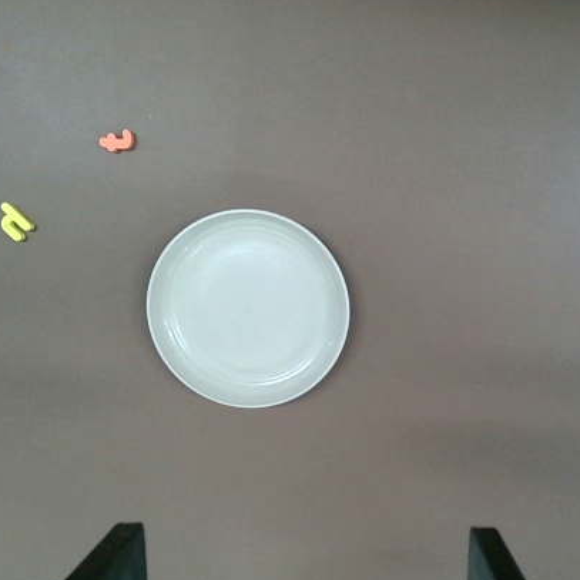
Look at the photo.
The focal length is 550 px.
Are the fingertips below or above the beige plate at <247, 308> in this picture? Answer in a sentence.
In the picture, the fingertips are below the beige plate at <247, 308>.

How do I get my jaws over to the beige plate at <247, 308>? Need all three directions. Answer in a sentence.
It's 0.088 m left, 0.044 m up and 0.405 m forward.

